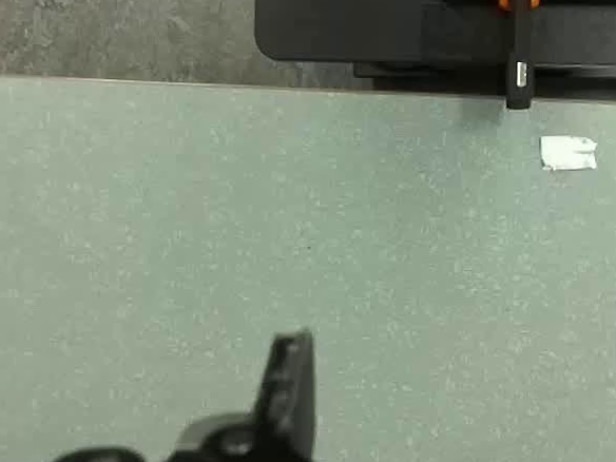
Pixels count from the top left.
the surface at (20, 61) camera depth - 158.1 cm
depth of the surface at (49, 87) - 67.2 cm
the surface at (309, 311) distance to camera - 63.5 cm
